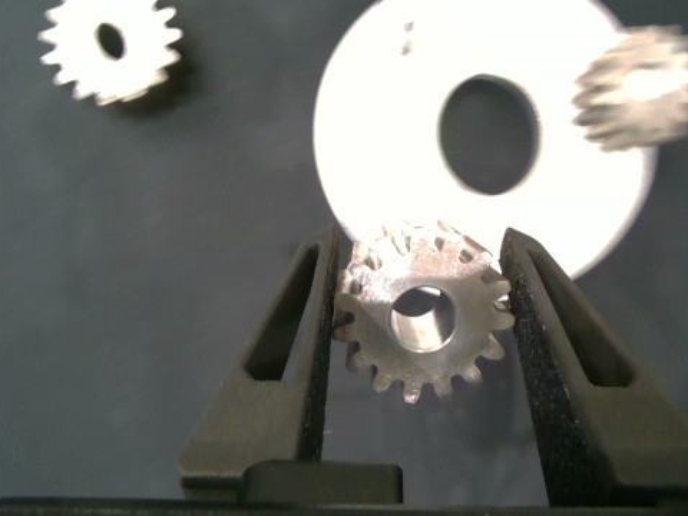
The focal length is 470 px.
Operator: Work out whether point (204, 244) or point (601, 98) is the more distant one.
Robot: point (204, 244)
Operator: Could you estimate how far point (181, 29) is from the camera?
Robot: 7.6 inches
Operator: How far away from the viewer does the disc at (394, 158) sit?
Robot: 7.5 inches
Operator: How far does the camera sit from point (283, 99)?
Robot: 7.7 inches
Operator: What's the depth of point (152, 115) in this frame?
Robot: 7.7 inches
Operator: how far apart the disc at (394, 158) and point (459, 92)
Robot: 1.6 inches
